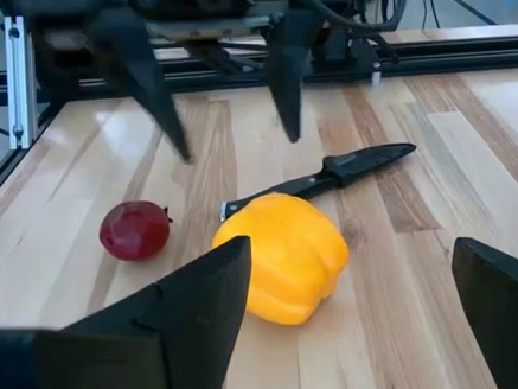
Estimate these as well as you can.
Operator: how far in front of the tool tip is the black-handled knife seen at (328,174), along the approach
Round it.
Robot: approximately 10 inches
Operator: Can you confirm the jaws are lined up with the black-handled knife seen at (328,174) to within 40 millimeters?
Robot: no
